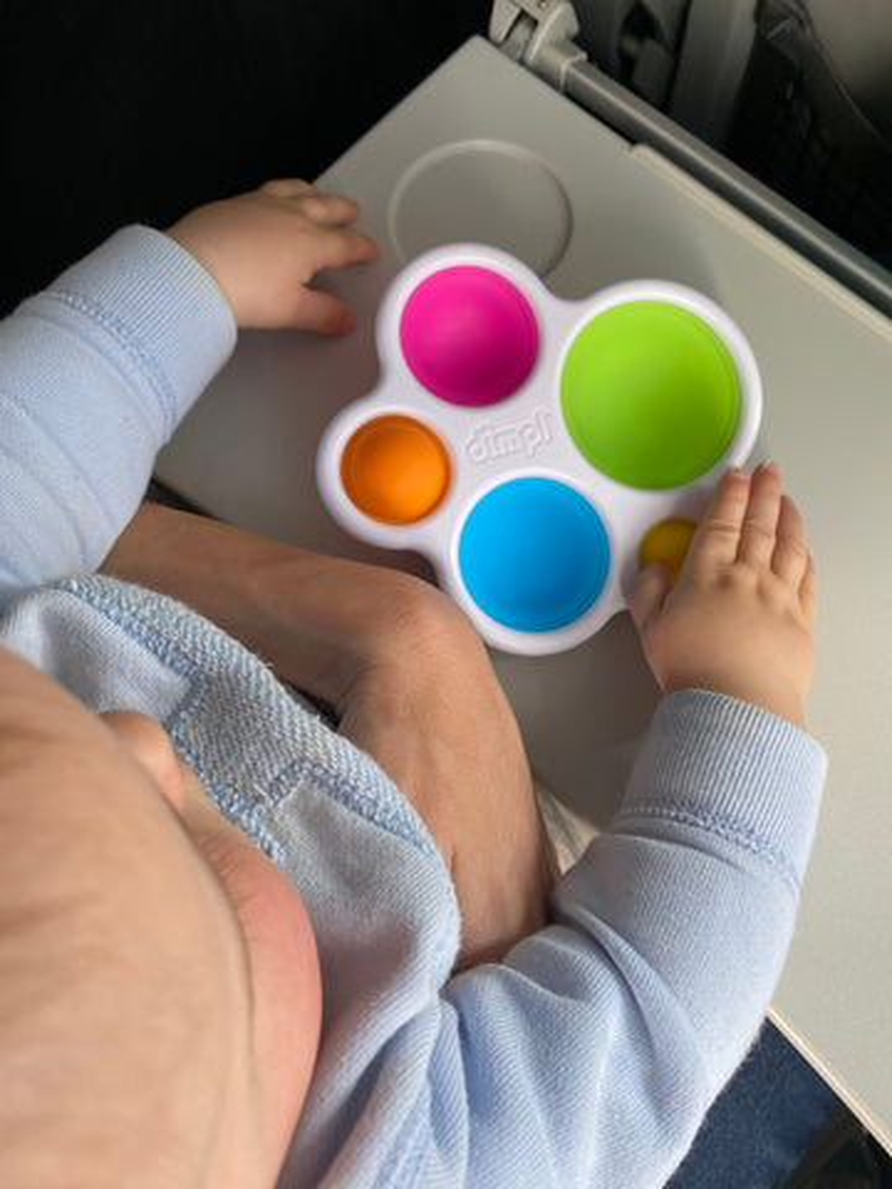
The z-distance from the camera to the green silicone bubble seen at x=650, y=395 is 52 cm.
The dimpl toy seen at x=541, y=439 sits 52 cm from the camera.
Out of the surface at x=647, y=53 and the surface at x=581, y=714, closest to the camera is the surface at x=581, y=714.
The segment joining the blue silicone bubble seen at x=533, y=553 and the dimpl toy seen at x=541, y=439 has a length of 3 cm.
